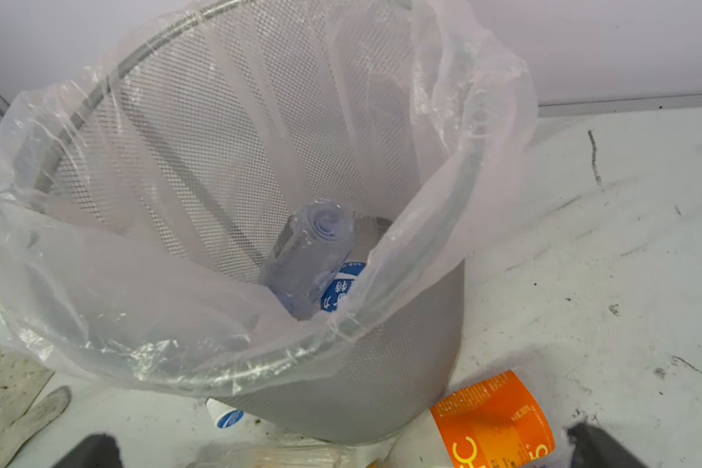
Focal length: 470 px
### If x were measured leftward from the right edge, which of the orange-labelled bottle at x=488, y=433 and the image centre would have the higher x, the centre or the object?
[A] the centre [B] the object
[A] the centre

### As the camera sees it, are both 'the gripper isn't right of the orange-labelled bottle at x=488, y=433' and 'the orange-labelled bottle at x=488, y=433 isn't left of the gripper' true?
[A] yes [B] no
[A] yes

